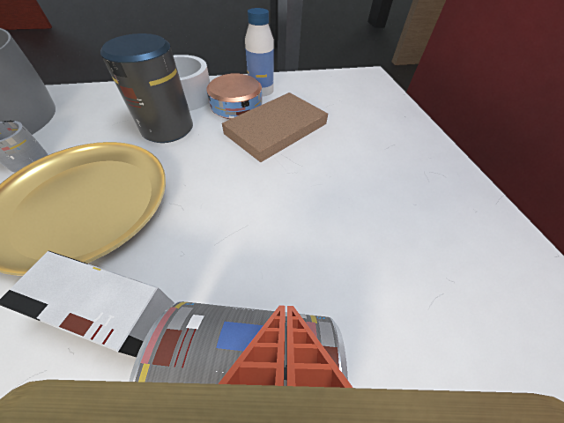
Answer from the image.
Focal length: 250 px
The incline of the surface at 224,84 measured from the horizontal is 0°.
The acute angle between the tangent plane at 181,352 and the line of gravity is 85°.
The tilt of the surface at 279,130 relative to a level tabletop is 0°.
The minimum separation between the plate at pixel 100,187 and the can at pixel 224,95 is 4.9 in.
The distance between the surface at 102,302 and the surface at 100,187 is 7.2 in.
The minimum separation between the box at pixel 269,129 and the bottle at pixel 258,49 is 1.6 in.
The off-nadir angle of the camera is 37°.
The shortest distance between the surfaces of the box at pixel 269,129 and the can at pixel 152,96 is 1.9 in.
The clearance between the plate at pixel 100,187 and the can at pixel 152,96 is 1.1 in.
